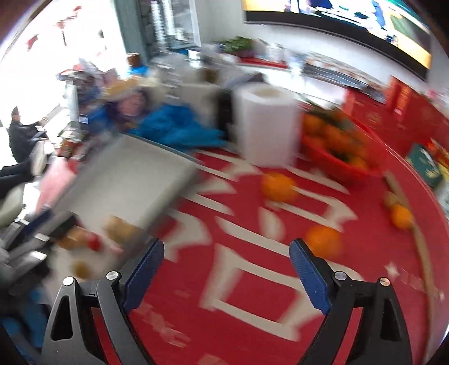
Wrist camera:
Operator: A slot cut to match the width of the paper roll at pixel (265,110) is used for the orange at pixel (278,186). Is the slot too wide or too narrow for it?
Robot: too wide
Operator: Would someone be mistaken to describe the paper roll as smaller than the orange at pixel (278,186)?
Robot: yes
